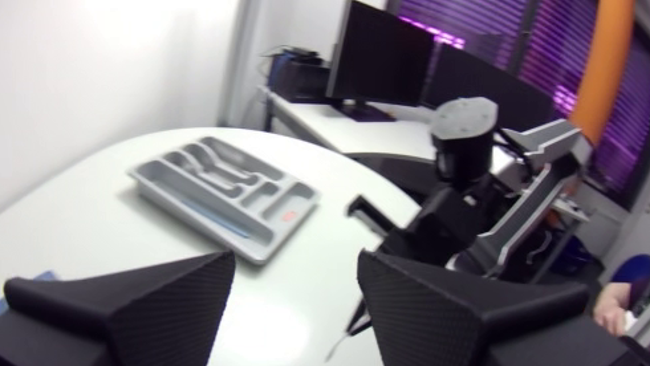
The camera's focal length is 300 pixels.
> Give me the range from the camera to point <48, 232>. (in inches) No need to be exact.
15in
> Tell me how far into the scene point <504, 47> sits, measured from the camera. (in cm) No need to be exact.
192cm
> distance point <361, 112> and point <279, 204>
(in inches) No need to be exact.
40in
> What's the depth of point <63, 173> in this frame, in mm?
527mm
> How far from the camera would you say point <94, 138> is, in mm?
650mm
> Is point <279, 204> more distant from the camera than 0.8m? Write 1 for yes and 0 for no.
0
